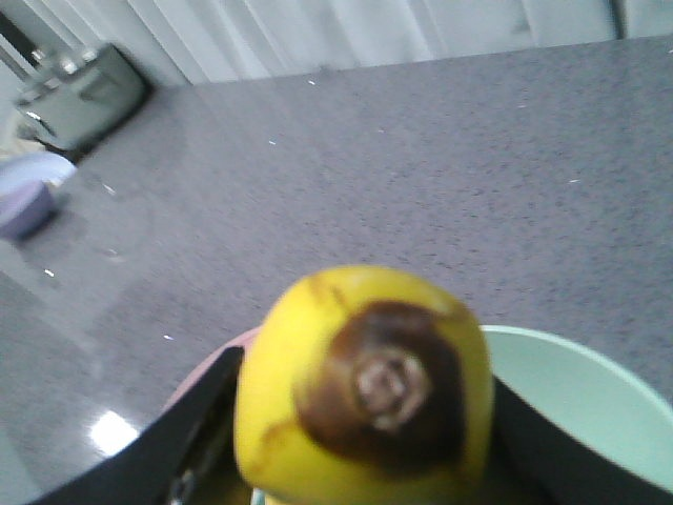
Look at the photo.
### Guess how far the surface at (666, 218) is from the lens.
Its depth is about 0.368 meters.

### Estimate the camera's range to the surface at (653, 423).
About 0.205 meters from the camera.

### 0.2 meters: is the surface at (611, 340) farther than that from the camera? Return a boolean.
True

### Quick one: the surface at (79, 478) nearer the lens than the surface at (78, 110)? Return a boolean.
True

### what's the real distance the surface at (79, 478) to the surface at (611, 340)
~0.334 meters

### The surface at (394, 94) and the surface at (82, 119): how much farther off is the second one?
It's 0.443 meters deeper.

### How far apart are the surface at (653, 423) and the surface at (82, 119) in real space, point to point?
Around 1.161 meters.

